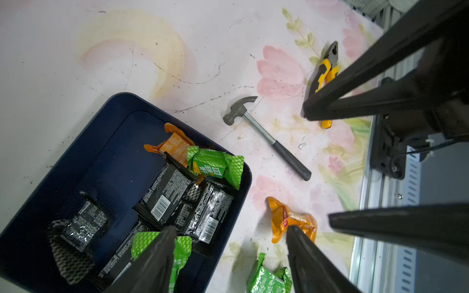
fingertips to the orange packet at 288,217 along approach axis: 0.098 m
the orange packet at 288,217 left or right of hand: Right
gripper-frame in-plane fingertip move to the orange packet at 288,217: Right 0.081 m / down 0.103 m
